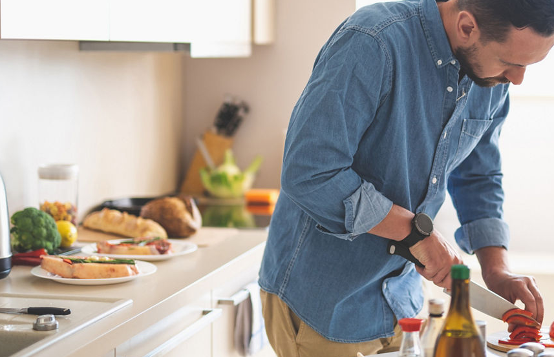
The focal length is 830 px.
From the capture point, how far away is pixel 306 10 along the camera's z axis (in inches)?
149

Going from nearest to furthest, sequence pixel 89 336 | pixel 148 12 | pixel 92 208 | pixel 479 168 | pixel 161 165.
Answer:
1. pixel 89 336
2. pixel 479 168
3. pixel 148 12
4. pixel 92 208
5. pixel 161 165

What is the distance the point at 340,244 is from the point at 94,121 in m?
1.44

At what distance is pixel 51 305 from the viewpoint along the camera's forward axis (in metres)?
1.83

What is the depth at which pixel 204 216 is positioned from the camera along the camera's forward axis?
317 cm

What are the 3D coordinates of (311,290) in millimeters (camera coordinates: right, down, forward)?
(77, 245, 1824)

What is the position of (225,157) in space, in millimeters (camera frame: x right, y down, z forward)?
(-232, -96, 3782)

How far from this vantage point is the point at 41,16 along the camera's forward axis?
74.6 inches

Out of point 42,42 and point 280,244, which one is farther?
point 42,42

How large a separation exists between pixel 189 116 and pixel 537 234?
1723 mm

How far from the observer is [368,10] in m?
1.74

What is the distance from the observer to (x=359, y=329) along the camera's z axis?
1.83 metres

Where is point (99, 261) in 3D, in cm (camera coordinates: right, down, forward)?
(-44, 21, 211)

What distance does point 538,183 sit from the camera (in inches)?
150

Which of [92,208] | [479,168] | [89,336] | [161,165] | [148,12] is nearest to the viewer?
[89,336]

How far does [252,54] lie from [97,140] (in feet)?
3.58

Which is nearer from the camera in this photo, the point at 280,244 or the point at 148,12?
the point at 280,244

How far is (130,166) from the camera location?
10.8 ft

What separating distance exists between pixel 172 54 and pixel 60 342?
7.58ft

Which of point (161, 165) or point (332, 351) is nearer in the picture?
point (332, 351)

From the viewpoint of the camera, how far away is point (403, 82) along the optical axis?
5.61ft

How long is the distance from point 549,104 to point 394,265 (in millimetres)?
2248

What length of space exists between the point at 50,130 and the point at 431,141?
1.36 metres
